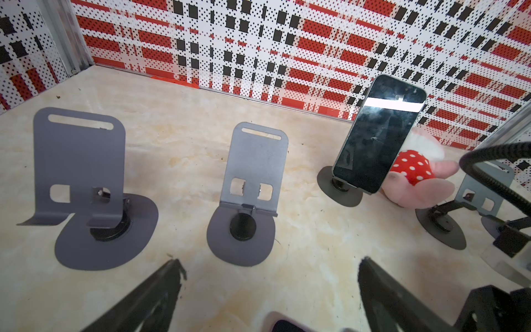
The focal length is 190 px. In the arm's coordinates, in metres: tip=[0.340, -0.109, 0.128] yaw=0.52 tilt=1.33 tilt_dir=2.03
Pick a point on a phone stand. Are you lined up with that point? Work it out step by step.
Phone stand: pixel (240, 231)
Where the gripper would land, going straight down: (237, 327)
Offset right in the picture ≈ -0.007 m
Offset up in the picture ≈ 0.085 m
Picture right, in the arm's axes = (cos(yaw), sin(yaw)) = (cos(0.52), sin(0.52)) = (0.868, 0.497)
Picture up, in the arm's axes = (-sin(yaw), cos(yaw)) = (-0.497, 0.868)
Move = offset right × picture right + offset up × picture up = -0.007 × (0.868, 0.497) + 0.085 × (-0.497, 0.868) = (-0.048, 0.070) m
Goal = tip + move = (0.340, -0.109) + (-0.048, 0.070) = (0.292, -0.039) m
Distance to move = √((-0.048)² + 0.070²) = 0.085 m
Lined up (within 0.02 m)? 0.085 ≥ 0.02, so no
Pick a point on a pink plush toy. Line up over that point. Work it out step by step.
Pink plush toy: pixel (415, 186)
Where the gripper would land, going straight down: (237, 327)
Offset right in the picture ≈ 0.259 m
Offset up in the picture ≈ 0.164 m
Picture right, in the arm's axes = (cos(yaw), sin(yaw)) = (cos(0.52), sin(0.52)) = (0.868, 0.497)
Picture up, in the arm's axes = (-sin(yaw), cos(yaw)) = (-0.497, 0.868)
Move = offset right × picture right + offset up × picture up = 0.259 × (0.868, 0.497) + 0.164 × (-0.497, 0.868) = (0.143, 0.271) m
Goal = tip + move = (0.340, -0.109) + (0.143, 0.271) = (0.483, 0.162) m
Distance to move = √(0.143² + 0.271²) = 0.306 m
Lined up already (within 0.02 m)? 0.306 ≥ 0.02, so no
